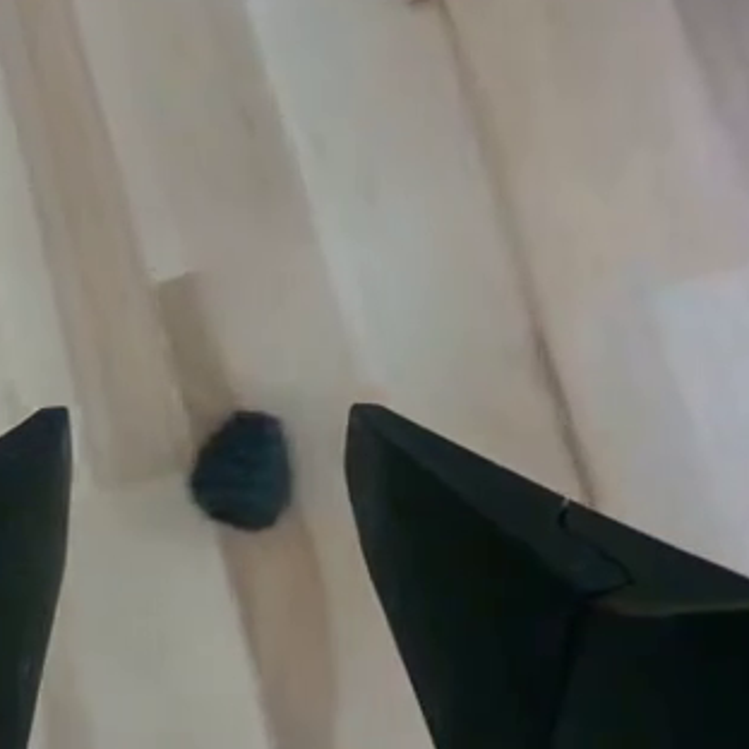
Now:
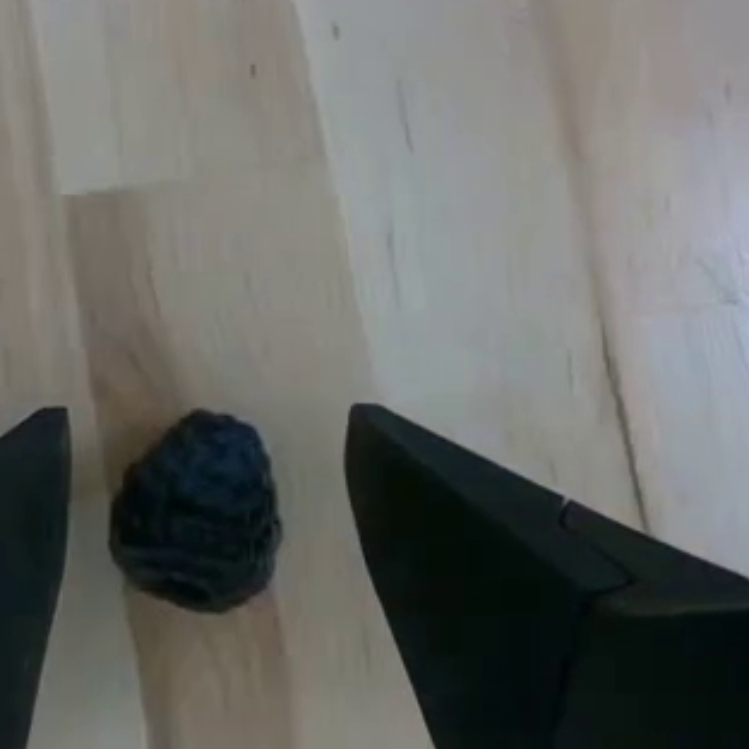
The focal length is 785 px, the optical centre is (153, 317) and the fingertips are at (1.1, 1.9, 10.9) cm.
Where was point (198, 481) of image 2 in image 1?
[243, 455]
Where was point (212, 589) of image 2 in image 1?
[259, 519]
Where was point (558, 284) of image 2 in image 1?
[496, 295]
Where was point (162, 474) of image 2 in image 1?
[220, 453]
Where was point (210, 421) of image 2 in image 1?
[247, 417]
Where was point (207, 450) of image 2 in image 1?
[248, 435]
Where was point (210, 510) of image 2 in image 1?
[253, 471]
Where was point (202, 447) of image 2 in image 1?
[245, 434]
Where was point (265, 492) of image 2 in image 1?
[289, 457]
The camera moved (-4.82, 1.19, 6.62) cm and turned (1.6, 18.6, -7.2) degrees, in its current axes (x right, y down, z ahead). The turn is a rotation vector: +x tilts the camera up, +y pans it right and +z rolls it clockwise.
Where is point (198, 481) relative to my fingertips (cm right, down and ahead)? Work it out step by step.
Match in image 1: (243, 455)
Lens distortion: small
Corrected for the turn = (243, 455) rotated by (-1.6, -18.6, 7.2) degrees = (-34, 475)
Parallax in x = -34 − 198 = -232 px
Pixels from centre = -34 − 153 = -187 px
Depth = (focal length × move right − pixels from centre × move ahead) / parallax = (785 × (-4.82) − (-187) × 6.62) / (-232) = (-3783.7 − (-1237.94)) / (-232) = -2545.76 / (-232) = 11.0 cm
Right of the camera = (x − centre x) × depth / focal length = (198 − 153) × 11.0 / 785 = 0.6 cm
Down from the camera = (y − centre y) × depth / focal length = (481 − 317) × 11.0 / 785 = 2.3 cm
From the fingertips = (right, down, depth) − fingertips = (0.6, 2.3, 11.0) − (1.1, 1.9, 10.9) = (-0.5, 0.4, 0.1) cm
If I closed now, would that point be between the fingertips? yes
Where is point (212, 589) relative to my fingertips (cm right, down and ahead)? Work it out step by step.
Match in image 1: (259, 519)
Lens distortion: small
Corrected for the turn = (259, 519) rotated by (-1.6, -18.6, 7.2) degrees = (-26, 541)
Parallax in x = -26 − 212 = -238 px
Pixels from centre = -26 − 153 = -179 px
Depth = (focal length × move right − pixels from centre × move ahead) / parallax = (785 × (-4.82) − (-179) × 6.62) / (-238) = (-3783.7 − (-1184.98)) / (-238) = -2598.72 / (-238) = 10.9 cm
Right of the camera = (x − centre x) × depth / focal length = (212 − 153) × 10.9 / 785 = 0.8 cm
Down from the camera = (y − centre y) × depth / focal length = (589 − 317) × 10.9 / 785 = 3.8 cm
From the fingertips = (right, down, depth) − fingertips = (0.8, 3.8, 10.9) − (1.1, 1.9, 10.9) = (-0.3, 1.9, 0.0) cm
If I closed now, would that point be between the fingertips? no
